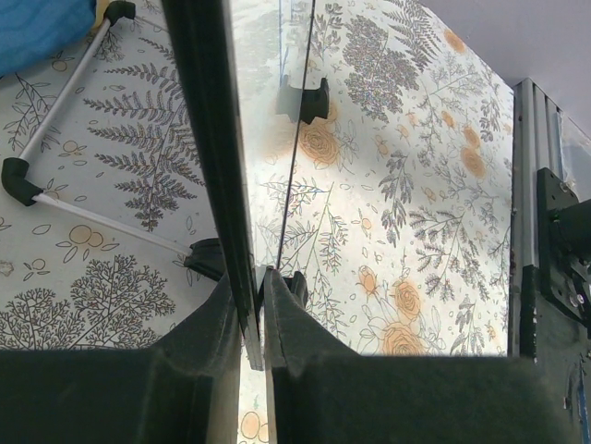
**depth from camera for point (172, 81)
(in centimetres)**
The camera is 26.6 cm from point (172, 81).

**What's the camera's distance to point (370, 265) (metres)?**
Somewhere near 0.301 m.

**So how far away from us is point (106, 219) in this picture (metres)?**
Estimated at 0.192 m.

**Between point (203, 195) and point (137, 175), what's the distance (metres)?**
approx 0.041 m

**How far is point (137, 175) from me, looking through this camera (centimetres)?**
22.3 cm or so.

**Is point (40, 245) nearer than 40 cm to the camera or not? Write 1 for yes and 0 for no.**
1

